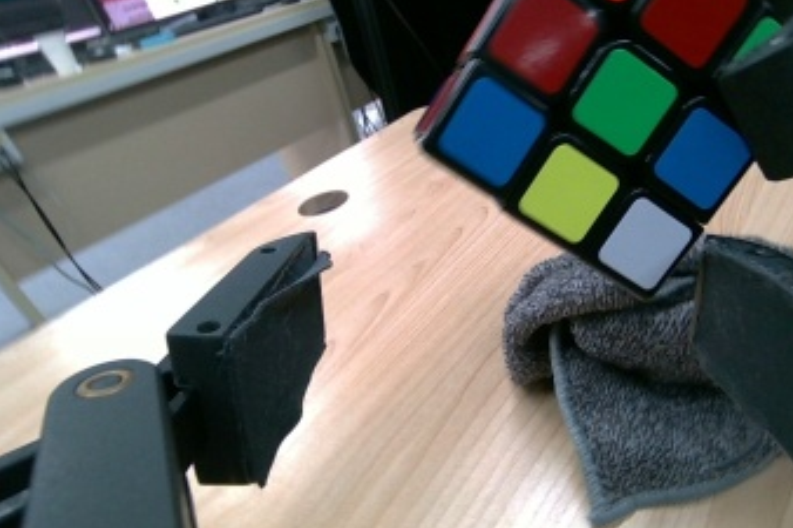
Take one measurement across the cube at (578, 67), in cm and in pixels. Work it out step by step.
True size ≈ 6.3 cm
Endpoints: (488, 12), (744, 170)
Size in the image = √((744 − 488)² + (170 − 12)²) = 301 px
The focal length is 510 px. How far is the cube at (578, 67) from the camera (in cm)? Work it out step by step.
Depth = focal length × true size / size in the image = 510 × 6.3 / 301 = 10.7 cm
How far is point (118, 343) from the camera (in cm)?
35.3
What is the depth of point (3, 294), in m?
1.35
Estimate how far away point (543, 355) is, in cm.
23.5
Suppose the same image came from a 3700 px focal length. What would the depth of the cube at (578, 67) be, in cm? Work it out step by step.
Depth = focal length × true size / size in the image = 3700 × 6.3 / 301 = 77.4 cm
